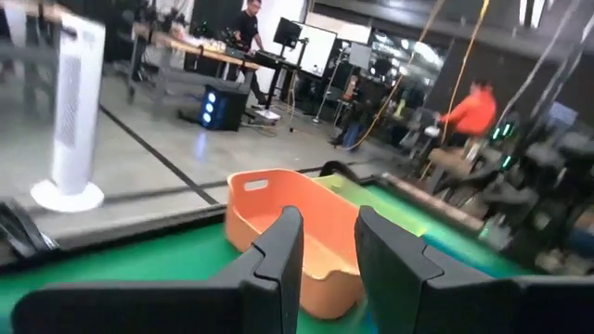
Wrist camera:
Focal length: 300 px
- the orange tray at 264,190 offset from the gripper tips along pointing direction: 31 centimeters
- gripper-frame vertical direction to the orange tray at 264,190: down
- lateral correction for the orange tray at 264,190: left
